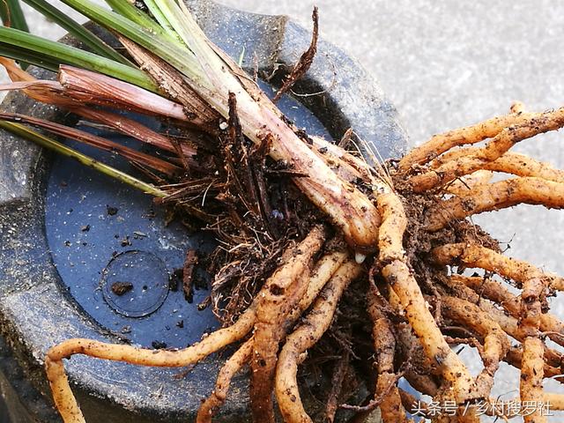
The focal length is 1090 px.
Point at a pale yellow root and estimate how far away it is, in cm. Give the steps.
Position in the image: (416, 299)
Opposite edges: (379, 196), (469, 420)
Size in the image = √((469 - 379)² + (420 - 196)²) = 241 px
True size ≈ 8.5 cm
Distance = focal length · true size / size in the image = 1090 · 8.5 / 241 = 38.4 cm
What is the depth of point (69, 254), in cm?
44.8
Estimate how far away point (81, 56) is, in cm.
43.3
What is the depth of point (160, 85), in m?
0.43
